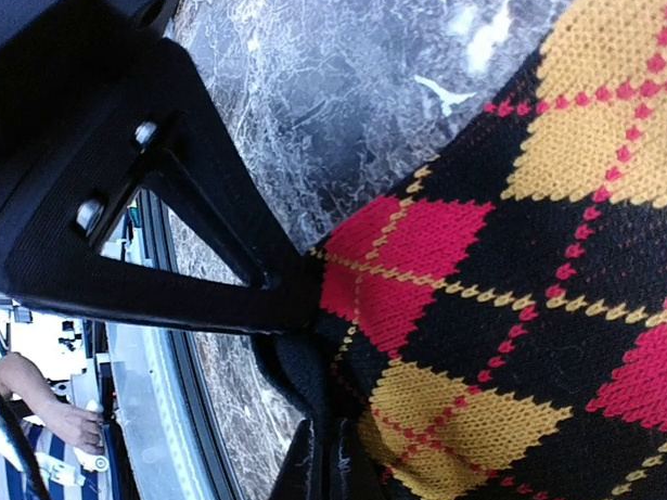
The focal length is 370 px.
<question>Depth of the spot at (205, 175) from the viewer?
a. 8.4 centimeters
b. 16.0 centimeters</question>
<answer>a</answer>
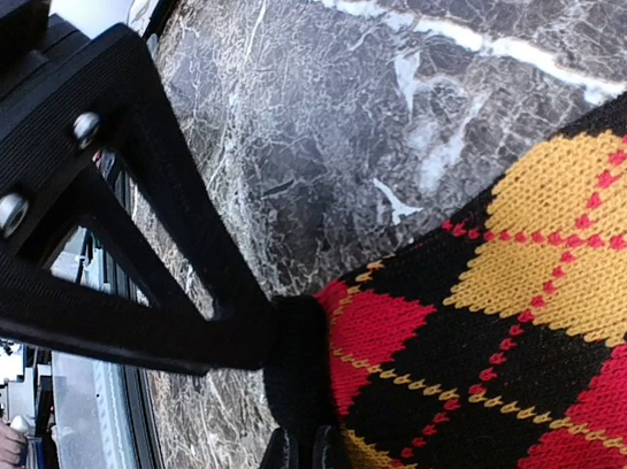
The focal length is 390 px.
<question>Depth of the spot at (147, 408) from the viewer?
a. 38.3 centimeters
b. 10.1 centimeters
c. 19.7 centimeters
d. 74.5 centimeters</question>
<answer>c</answer>
